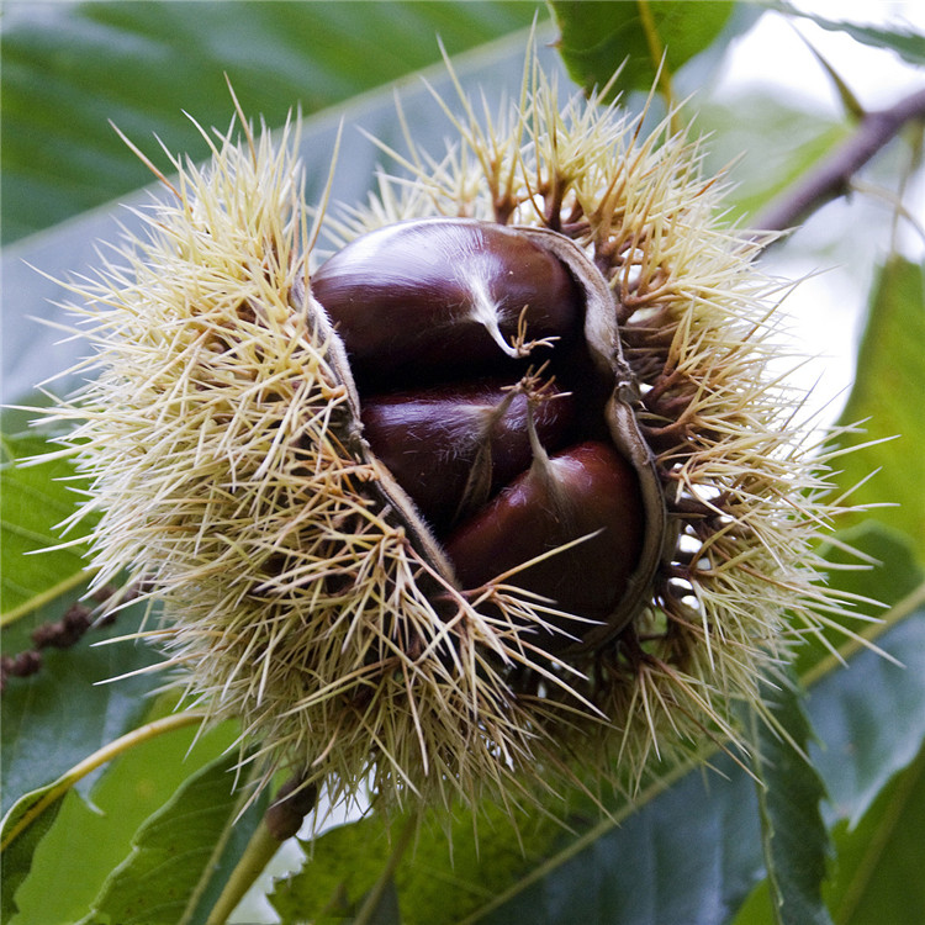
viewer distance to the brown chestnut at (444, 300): 142 mm
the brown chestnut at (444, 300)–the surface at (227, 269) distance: 22 mm
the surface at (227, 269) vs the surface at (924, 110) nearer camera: the surface at (227, 269)
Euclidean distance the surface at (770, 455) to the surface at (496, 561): 32 mm
